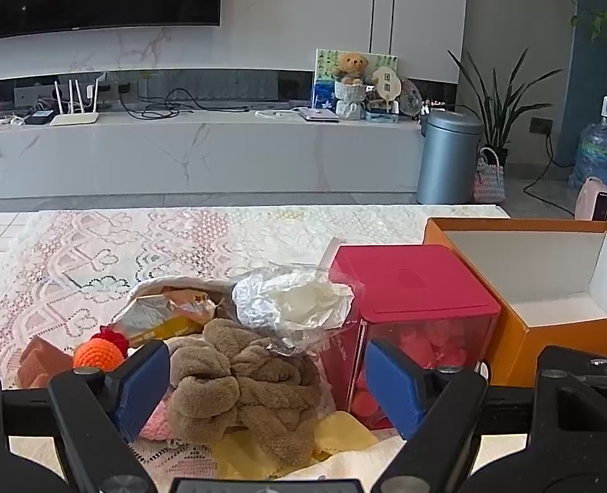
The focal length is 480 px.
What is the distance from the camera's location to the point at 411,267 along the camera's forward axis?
401 mm

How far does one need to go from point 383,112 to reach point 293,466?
75.33 inches

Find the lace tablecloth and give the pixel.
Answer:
(136,249)

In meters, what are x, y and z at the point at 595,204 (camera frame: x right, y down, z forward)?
(1.230, -0.167, 1.746)

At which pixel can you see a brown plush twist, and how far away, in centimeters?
(245, 387), 32.2 centimeters

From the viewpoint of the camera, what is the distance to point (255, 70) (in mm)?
1978

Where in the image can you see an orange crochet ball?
(99, 356)

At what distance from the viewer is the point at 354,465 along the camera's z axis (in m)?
0.283

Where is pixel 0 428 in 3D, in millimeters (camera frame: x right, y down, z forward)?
(-51, 32, 66)

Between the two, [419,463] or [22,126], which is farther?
[22,126]

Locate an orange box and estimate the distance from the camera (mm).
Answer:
(579,284), 591 mm

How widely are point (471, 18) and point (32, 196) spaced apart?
2153mm

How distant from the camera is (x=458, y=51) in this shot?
209.3 centimetres

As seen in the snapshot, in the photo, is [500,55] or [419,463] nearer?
[419,463]

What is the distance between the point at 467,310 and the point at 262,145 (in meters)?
1.619

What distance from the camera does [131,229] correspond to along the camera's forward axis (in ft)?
2.231

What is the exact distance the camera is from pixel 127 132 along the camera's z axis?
5.697 ft

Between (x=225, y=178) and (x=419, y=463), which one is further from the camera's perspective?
(x=225, y=178)

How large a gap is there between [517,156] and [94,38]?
2.196 metres

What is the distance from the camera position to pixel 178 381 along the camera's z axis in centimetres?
30.3

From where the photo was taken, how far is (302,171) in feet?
6.426
